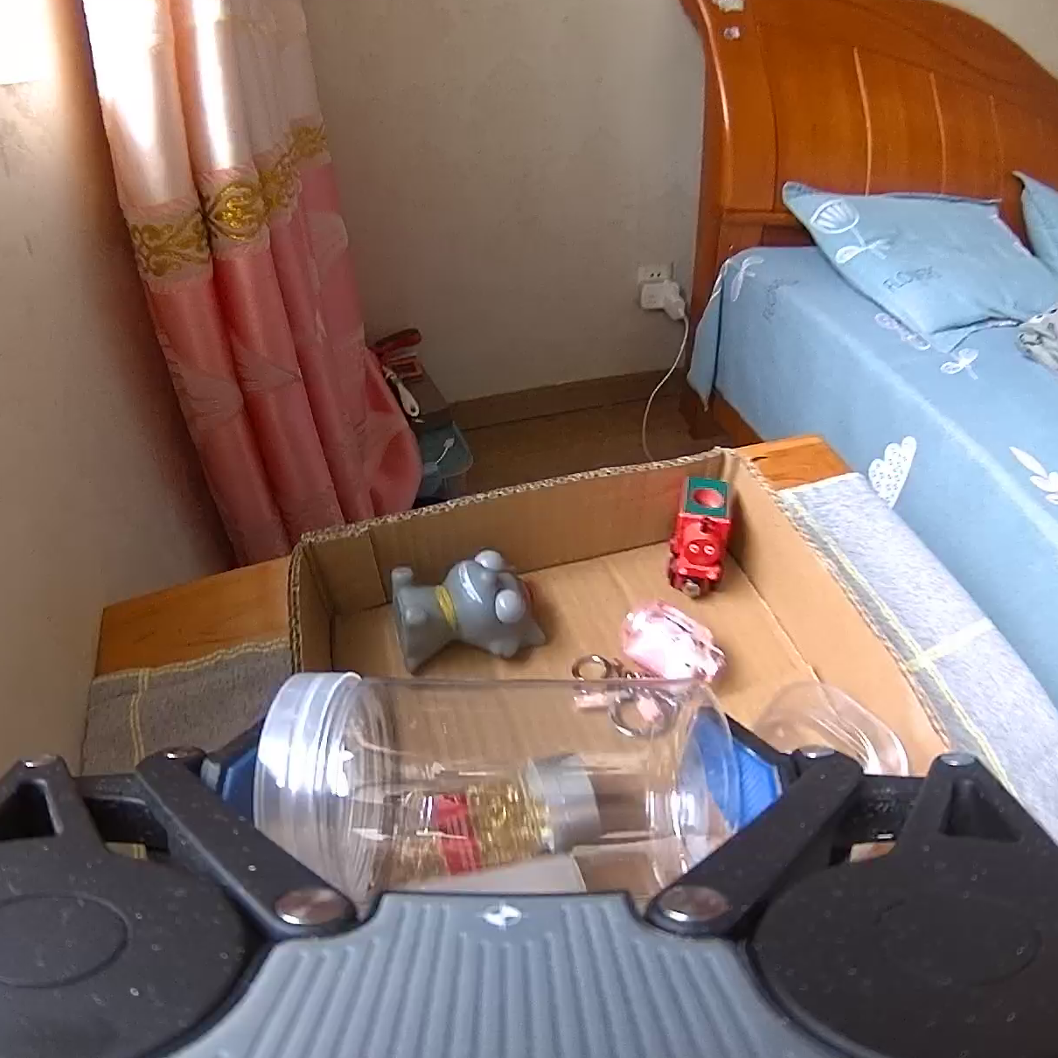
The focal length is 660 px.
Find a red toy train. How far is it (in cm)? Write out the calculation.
Pixel: (706, 511)
Edges: (689, 595), (710, 479)
Span in pixels = √((710 − 689)² + (595 − 479)²) = 118 px
True span ≈ 6.6 cm
Depth = focal length × true span ÷ span in pixels = 660 × 6.6 ÷ 118 = 36.9 cm
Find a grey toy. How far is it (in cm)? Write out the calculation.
Pixel: (476, 606)
Edges: (396, 623), (529, 597)
Span in pixels = √((529 − 396)² + (623 − 597)²) = 136 px
True span ≈ 6.6 cm
Depth = focal length × true span ÷ span in pixels = 660 × 6.6 ÷ 136 = 32.0 cm
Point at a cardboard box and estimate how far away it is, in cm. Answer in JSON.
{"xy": [588, 539], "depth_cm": 37.7}
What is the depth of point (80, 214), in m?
0.40
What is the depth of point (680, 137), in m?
1.09
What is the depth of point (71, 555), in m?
0.36
